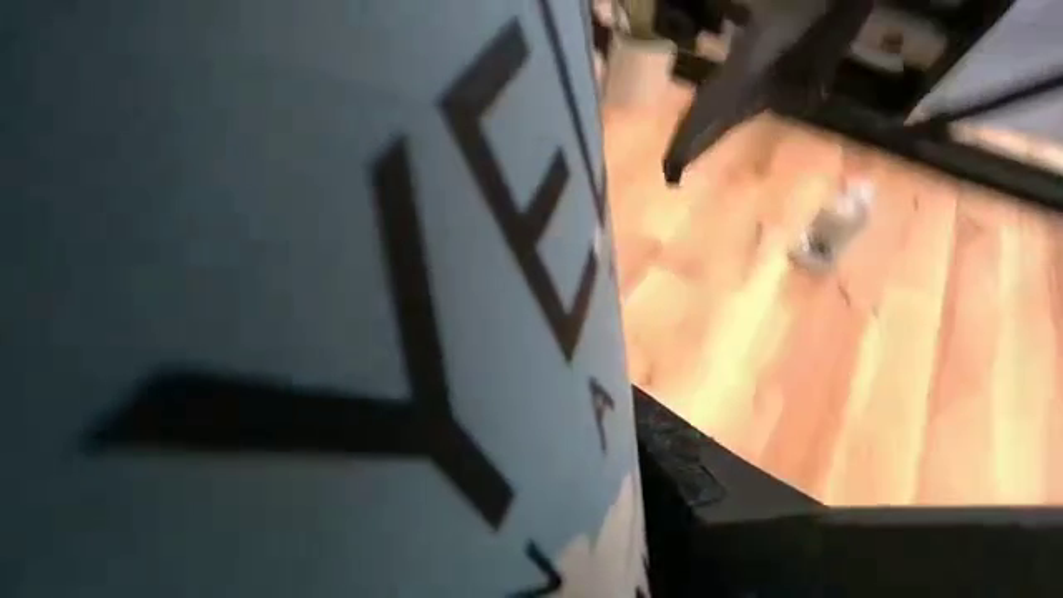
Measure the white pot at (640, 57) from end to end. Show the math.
Real span ≈ 7.6 cm
Endpoints: (606, 67), (670, 77)
Span in the image = sqrt((670 - 606)^2 + (77 - 67)^2) = 65 px
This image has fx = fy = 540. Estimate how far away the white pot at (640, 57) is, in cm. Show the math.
Depth = focal length * real span / span in the image = 540 * 7.6 / 65 = 63.1 cm
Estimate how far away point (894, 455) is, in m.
0.35
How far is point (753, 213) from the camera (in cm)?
52.3
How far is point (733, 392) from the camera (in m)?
0.37
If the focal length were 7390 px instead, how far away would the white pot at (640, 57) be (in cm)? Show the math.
Depth = focal length * real span / span in the image = 7390 * 7.6 / 65 = 864.1 cm
